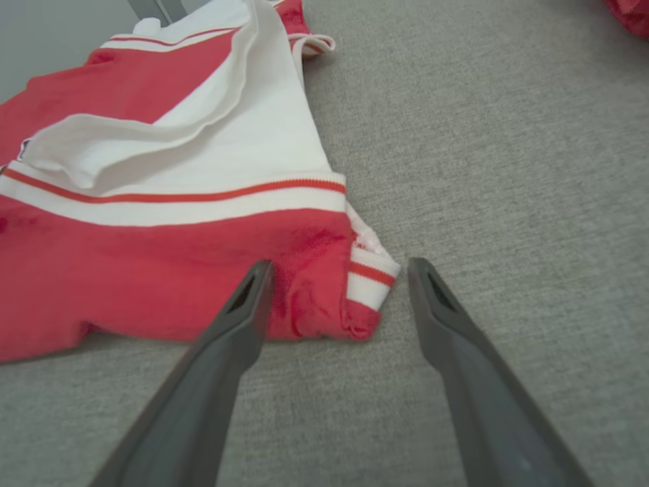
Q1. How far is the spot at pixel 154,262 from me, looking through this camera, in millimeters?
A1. ~123 mm

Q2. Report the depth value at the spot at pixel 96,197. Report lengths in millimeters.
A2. ~139 mm

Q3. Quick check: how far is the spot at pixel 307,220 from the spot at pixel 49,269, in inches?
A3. ~4.3 in

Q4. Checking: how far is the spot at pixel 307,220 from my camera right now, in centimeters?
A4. ~10.6 cm

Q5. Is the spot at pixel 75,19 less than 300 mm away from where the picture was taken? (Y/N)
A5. N

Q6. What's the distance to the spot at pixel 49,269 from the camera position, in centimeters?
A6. ~13.1 cm

